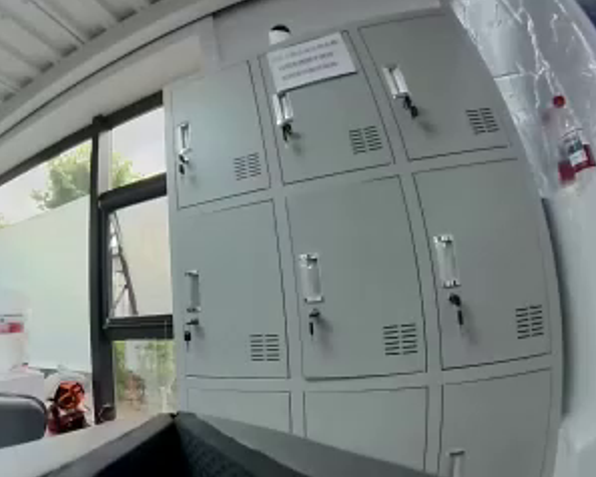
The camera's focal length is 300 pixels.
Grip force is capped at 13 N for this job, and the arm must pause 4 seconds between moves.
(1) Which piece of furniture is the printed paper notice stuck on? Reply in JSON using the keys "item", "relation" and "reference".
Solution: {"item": "paper notice", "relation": "on", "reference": "locker cabinet"}
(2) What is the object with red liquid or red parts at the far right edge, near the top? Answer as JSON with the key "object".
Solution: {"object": "bottle"}
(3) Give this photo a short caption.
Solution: Grey metal lockers beside a window
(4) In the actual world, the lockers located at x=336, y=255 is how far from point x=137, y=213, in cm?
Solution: 144cm
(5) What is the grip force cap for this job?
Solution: The grip force is capped at 13 N.
